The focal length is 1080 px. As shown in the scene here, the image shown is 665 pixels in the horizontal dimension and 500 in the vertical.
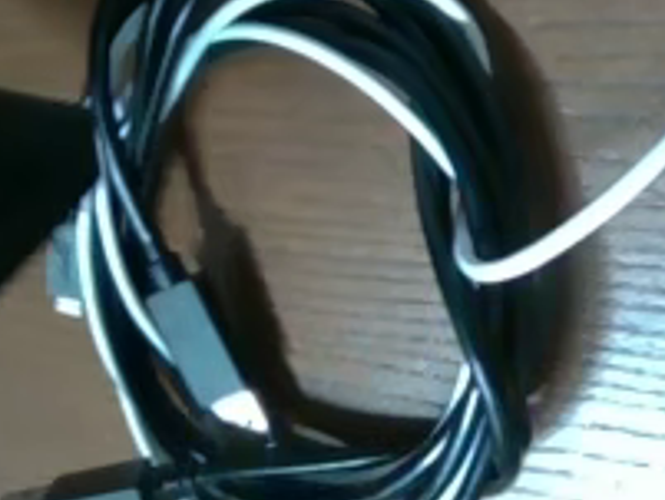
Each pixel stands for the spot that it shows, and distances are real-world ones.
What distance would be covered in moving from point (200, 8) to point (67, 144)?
0.119 feet

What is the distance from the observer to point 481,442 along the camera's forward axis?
0.20m

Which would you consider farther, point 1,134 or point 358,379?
point 358,379

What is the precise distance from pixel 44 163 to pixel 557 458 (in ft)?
0.35

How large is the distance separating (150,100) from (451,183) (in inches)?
2.54

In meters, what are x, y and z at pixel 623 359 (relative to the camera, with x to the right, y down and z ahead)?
(0.053, 0.020, 0.192)

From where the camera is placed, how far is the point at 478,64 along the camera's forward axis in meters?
0.19

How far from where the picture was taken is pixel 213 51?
0.21 meters

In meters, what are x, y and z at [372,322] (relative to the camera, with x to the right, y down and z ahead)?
(0.008, 0.015, 0.218)

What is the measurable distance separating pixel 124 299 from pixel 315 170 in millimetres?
51

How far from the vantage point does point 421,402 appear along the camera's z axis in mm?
216

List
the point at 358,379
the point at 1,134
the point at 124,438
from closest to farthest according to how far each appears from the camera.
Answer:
the point at 1,134 → the point at 358,379 → the point at 124,438

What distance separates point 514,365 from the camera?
0.20 meters

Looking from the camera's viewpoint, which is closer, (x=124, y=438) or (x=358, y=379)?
(x=358, y=379)

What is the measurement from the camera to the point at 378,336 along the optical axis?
0.715 ft

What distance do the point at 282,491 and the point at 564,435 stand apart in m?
0.06

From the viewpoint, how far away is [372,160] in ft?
0.69

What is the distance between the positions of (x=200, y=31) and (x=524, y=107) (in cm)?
6.2

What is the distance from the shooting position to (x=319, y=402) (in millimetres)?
229

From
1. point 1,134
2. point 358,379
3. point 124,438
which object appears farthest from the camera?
point 124,438

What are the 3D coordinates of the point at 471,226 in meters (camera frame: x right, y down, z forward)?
(0.025, -0.004, 0.189)

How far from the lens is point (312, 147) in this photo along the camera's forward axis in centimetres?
21.7
